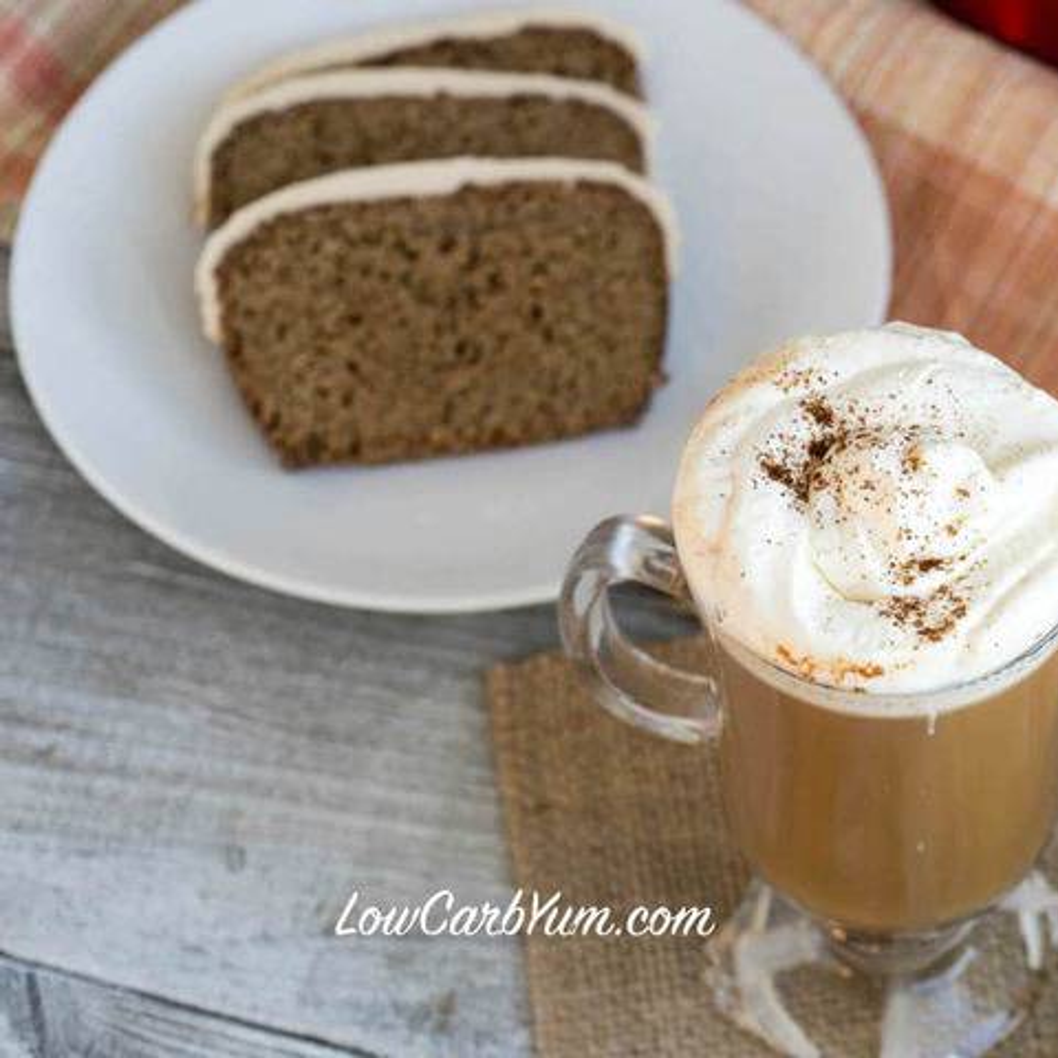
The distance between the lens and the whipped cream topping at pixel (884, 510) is 538 mm.
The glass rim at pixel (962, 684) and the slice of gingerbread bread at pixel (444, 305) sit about 240 mm from each other.
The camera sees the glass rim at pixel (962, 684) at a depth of 543 mm.
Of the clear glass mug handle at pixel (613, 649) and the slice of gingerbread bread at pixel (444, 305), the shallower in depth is the clear glass mug handle.
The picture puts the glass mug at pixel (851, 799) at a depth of 585 mm.
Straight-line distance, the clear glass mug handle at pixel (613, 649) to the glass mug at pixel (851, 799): 69 mm.
